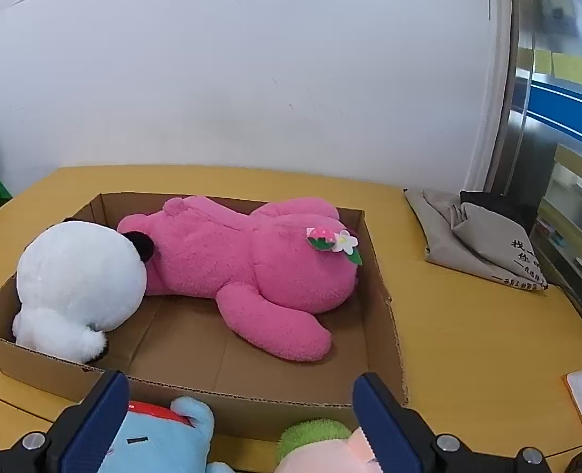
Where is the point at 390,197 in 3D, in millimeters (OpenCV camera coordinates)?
(268, -107, 853)

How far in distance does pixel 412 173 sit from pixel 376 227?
0.344 metres

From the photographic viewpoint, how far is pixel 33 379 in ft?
0.802

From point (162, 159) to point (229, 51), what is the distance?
1.236 feet

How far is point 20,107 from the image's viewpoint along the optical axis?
2.547 feet

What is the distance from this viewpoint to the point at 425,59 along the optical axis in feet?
2.475

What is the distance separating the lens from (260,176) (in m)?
0.878

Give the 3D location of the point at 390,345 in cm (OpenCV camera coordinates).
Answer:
(10.1, 10.4, 30.3)

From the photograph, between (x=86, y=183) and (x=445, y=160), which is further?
(x=445, y=160)

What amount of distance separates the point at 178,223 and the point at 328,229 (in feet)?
0.588

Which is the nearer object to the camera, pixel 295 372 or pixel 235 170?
pixel 295 372

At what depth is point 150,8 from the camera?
26.83 inches

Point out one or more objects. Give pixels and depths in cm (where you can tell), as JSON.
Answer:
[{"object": "grey cloth bag", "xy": [474, 243], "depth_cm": 58.7}, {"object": "pink plush bear", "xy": [254, 265], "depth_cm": 37.9}, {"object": "red headband", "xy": [160, 411], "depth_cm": 20.5}, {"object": "white plush", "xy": [80, 281], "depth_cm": 27.7}, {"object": "shallow cardboard box", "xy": [198, 391]}]

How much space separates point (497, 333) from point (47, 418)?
617 millimetres

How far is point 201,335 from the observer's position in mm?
367

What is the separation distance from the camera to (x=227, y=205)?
51.5 cm

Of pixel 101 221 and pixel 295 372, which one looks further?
pixel 101 221

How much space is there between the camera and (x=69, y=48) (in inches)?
27.87
